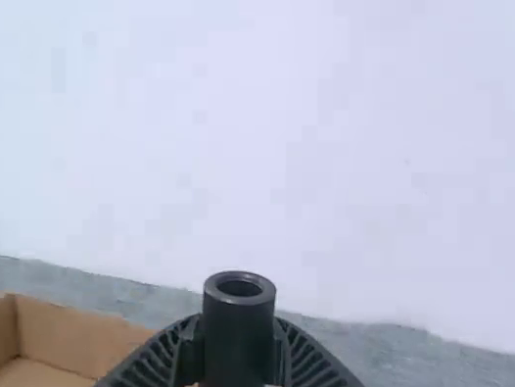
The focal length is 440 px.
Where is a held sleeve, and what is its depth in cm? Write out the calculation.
Position in the image: (238, 342)
Endpoints: (204, 342), (273, 348)
Apparent size = √((273 - 204)² + (348 - 342)²) = 69 px
True size ≈ 1.8 cm
Distance = focal length · true size / apparent size = 440 · 1.8 / 69 = 11.5 cm
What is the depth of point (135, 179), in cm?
38.3
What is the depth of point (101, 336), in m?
0.26
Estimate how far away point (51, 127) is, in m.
0.37
